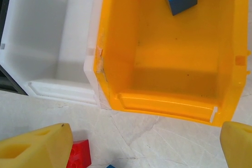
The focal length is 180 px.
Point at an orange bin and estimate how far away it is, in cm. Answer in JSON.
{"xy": [172, 105], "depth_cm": 17.2}
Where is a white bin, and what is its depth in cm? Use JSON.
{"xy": [44, 86], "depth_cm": 21.4}
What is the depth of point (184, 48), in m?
0.213
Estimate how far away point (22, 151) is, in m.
0.066
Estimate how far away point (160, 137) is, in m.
0.211
